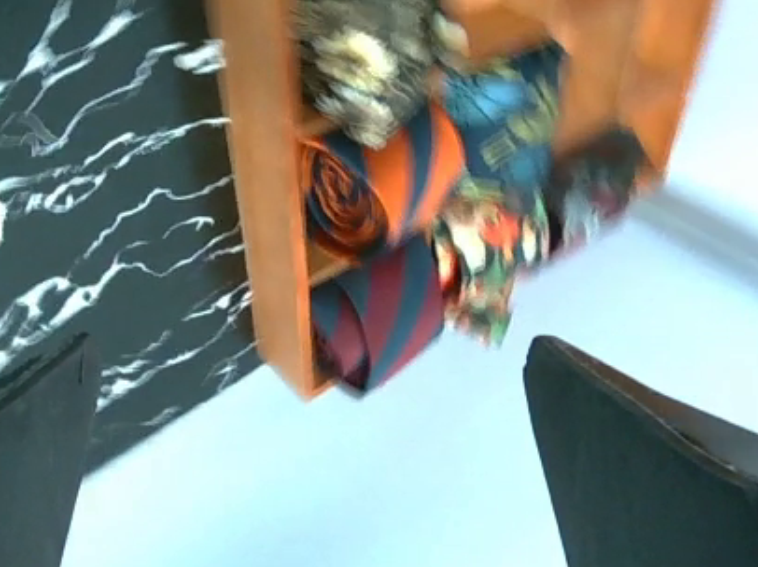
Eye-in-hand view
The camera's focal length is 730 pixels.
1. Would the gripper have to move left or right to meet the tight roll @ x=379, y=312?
I'm going with right.
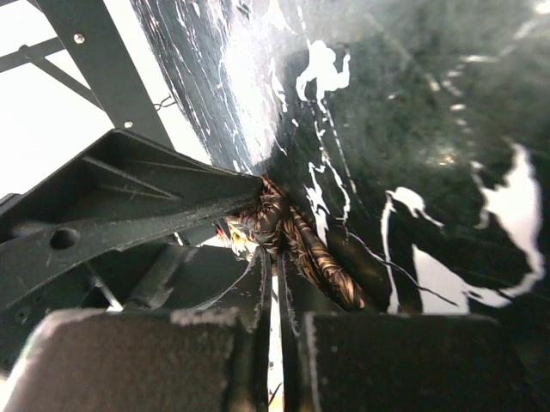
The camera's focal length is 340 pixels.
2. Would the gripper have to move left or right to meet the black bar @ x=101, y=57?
I'm going with left.
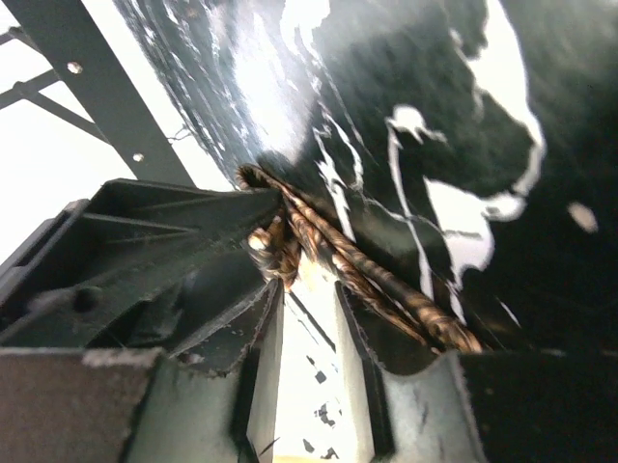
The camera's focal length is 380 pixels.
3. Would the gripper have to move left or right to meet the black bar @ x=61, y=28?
I'm going with left.
